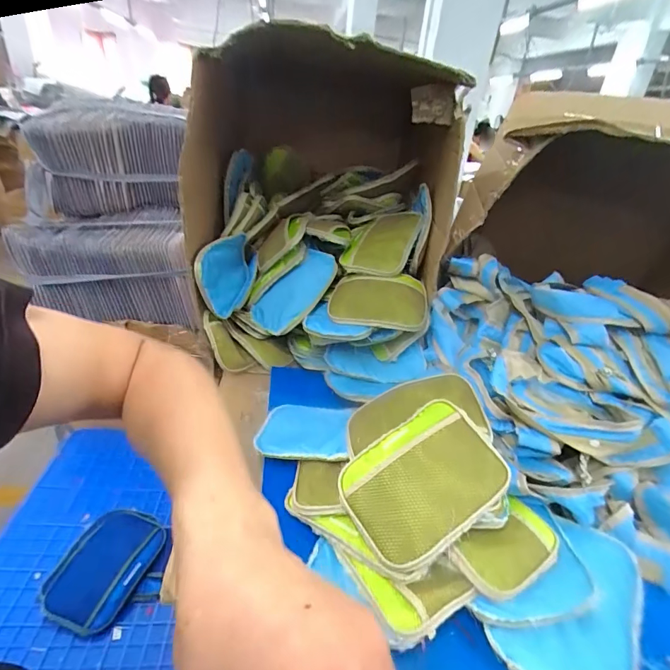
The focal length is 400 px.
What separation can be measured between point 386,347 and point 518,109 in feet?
1.593

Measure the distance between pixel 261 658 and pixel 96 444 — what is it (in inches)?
40.30

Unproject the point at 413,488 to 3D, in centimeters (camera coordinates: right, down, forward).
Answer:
(9.2, 17.8, 47.1)

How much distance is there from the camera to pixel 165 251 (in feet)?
3.004

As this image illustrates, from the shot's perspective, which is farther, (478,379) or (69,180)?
(69,180)

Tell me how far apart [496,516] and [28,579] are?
81.4cm

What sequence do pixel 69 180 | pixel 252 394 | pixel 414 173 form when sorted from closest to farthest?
pixel 252 394 < pixel 414 173 < pixel 69 180

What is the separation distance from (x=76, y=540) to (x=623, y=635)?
0.891 meters

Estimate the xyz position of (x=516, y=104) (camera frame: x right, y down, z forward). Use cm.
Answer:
(32.6, -41.3, 72.6)

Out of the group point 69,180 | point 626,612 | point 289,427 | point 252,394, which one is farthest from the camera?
point 69,180

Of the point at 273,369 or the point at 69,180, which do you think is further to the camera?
the point at 69,180

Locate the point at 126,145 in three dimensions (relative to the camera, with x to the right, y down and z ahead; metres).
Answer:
(-0.523, -0.476, 1.014)

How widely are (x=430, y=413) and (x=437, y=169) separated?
564 mm

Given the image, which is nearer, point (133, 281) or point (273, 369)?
point (273, 369)

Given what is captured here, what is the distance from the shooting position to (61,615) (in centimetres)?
67.0

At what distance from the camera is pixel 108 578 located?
2.340 ft

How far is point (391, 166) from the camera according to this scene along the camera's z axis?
1058mm

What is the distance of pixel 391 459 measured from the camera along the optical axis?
0.483 metres

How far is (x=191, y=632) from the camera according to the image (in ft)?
0.543

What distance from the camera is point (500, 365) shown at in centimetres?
55.4

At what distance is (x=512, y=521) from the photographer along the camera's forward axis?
474 millimetres

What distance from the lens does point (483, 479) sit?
48.3 centimetres

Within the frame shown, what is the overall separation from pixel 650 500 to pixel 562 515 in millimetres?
142
